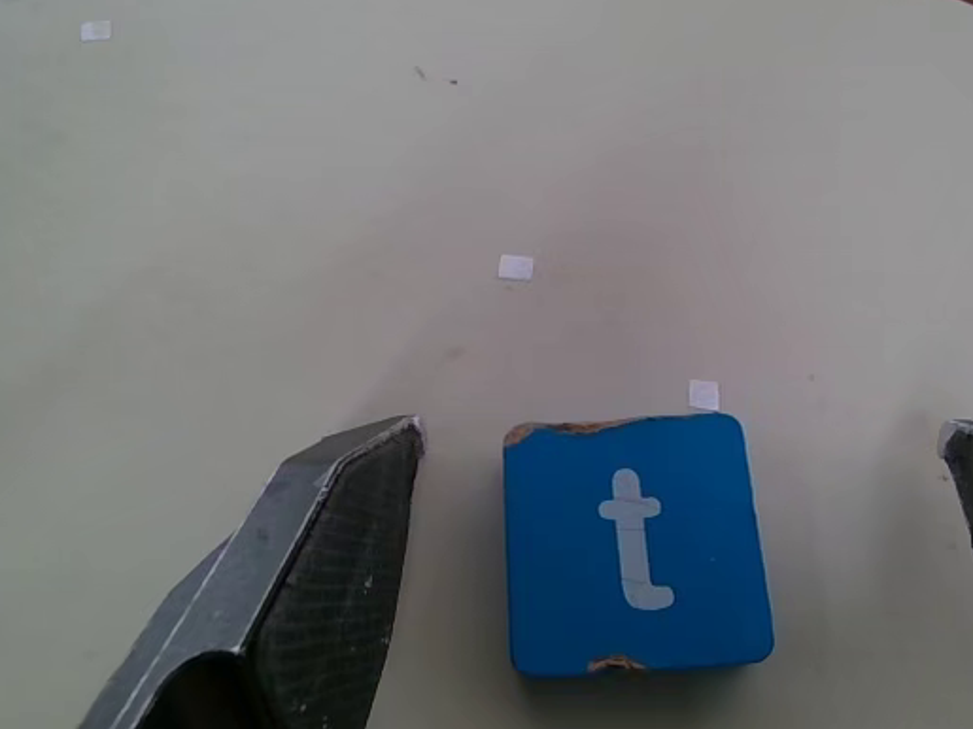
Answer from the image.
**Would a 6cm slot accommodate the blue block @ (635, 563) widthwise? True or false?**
true

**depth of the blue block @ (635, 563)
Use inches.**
3.5

